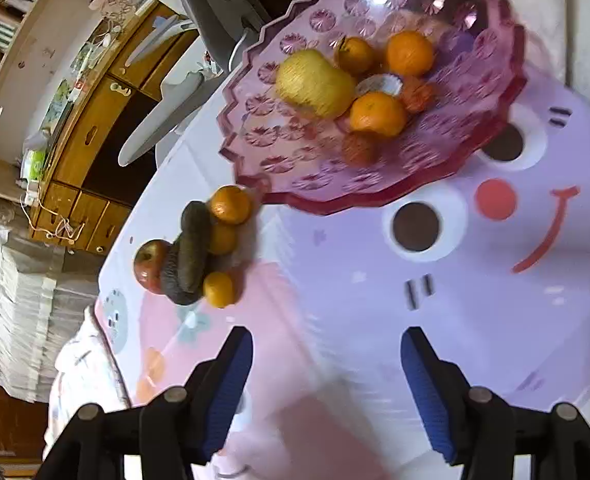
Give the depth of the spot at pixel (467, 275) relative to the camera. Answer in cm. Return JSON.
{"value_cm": 20.0}
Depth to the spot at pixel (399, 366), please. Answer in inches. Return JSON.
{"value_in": 8.4}
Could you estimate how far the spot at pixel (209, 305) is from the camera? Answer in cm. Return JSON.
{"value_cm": 34.0}
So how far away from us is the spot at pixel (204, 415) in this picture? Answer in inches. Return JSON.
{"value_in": 2.8}
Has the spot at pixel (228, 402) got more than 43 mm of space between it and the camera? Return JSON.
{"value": true}
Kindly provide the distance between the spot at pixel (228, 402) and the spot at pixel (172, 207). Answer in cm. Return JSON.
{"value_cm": 38.5}
